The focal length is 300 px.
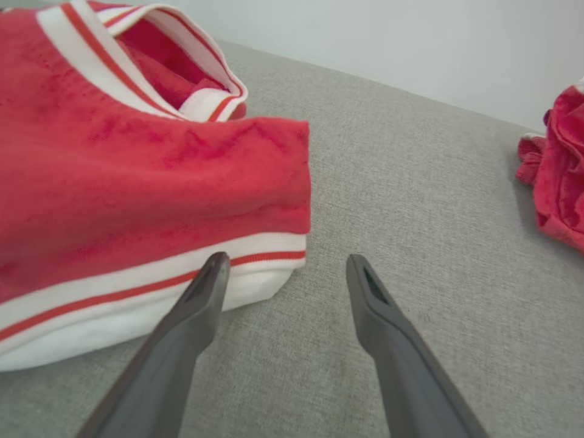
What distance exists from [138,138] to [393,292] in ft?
0.458

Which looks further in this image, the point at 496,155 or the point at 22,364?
the point at 496,155

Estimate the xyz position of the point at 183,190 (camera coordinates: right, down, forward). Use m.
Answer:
(-0.032, -0.008, 0.090)

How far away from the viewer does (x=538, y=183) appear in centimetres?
21.1

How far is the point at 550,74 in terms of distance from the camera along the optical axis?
0.442 metres

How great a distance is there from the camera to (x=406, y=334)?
75 mm

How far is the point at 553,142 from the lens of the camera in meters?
0.212

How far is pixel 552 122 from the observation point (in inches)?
8.44

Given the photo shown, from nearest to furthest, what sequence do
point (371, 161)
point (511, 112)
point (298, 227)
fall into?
1. point (298, 227)
2. point (371, 161)
3. point (511, 112)

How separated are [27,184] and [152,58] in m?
0.121

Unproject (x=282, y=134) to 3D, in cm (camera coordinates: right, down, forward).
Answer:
(-0.3, -2.9, 10.4)

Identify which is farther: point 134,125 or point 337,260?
point 337,260

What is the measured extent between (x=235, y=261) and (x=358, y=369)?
3.01 inches

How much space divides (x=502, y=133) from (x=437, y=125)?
0.248 feet

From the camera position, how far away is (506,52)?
440mm

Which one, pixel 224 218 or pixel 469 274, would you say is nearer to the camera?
pixel 224 218

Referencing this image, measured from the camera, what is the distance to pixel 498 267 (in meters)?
0.184

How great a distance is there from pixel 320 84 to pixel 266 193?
249 mm

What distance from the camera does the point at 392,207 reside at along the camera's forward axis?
0.657 feet

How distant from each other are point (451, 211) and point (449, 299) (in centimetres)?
6.9

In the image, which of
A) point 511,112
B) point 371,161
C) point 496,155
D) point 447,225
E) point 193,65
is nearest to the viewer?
point 193,65

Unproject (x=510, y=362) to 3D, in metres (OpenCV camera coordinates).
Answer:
(0.110, 0.072, 0.149)

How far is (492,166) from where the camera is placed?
25.4 cm
